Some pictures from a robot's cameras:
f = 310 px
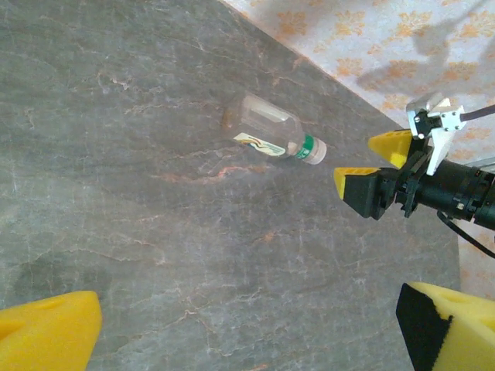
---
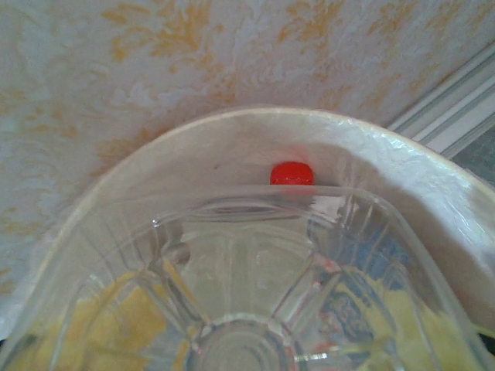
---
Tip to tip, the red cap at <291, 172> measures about 1.2in.
